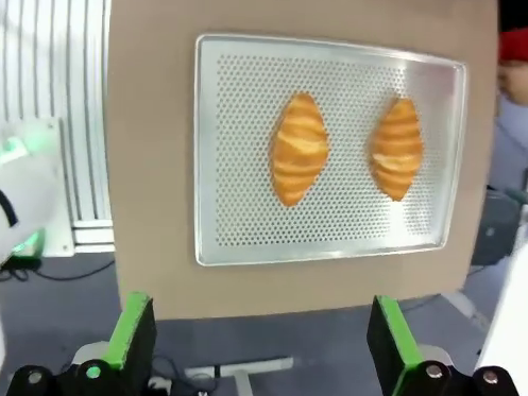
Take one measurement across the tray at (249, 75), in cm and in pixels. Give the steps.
Real size ≈ 30.7 cm
Edge pixels: (330, 42), (330, 257)
Apparent size = 257 - 42 = 215 px
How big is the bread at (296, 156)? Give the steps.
Real size ≈ 12.9 cm
Edge pixels: (280, 200), (316, 106)
Apparent size = √((316 - 280)² + (200 - 106)²) = 101 px
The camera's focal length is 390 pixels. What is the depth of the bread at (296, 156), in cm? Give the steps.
Distance from the camera = focal length × real size / apparent size = 390 × 12.9 / 101 = 49.8 cm
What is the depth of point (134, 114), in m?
0.46
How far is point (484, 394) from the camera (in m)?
0.08
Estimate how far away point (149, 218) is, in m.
0.50
